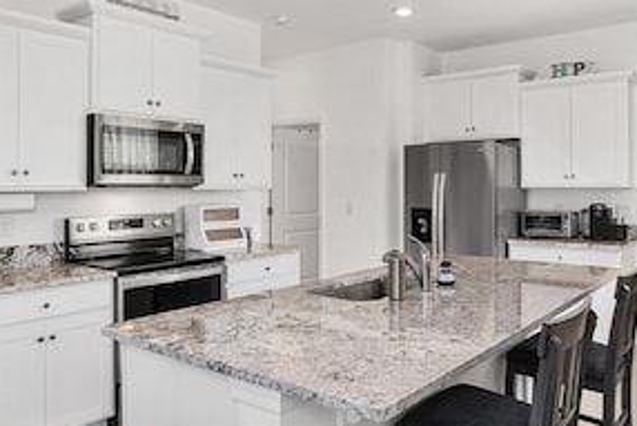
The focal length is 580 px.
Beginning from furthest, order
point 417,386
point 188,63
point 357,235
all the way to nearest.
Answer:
point 357,235 → point 188,63 → point 417,386

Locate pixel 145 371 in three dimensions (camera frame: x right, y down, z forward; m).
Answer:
(-0.54, 0.50, 1.95)

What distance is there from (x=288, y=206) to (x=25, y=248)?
3357 millimetres

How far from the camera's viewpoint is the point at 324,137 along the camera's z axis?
6.07 metres

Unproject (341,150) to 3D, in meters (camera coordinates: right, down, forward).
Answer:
(0.27, -0.65, 5.92)

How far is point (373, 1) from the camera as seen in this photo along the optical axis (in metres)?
4.37

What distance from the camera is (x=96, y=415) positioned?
3334 millimetres

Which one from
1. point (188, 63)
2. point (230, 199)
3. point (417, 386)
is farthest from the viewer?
point (230, 199)

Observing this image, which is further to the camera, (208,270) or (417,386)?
(208,270)

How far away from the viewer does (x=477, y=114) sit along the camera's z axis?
532 centimetres

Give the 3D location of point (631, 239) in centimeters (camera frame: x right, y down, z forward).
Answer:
(264, 21, 469)

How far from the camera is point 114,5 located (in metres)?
3.62

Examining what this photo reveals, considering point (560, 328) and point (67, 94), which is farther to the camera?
point (67, 94)

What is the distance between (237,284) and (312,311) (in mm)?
1960

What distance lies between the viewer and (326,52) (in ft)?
19.6

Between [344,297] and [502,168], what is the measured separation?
289 cm

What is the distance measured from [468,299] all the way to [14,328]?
2.19 metres

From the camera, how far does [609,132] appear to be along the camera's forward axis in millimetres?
4656

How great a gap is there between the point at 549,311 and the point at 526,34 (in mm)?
3902

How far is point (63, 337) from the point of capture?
3.18 metres

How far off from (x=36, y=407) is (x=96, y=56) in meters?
1.94

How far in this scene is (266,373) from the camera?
1513 mm

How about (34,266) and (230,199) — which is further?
(230,199)
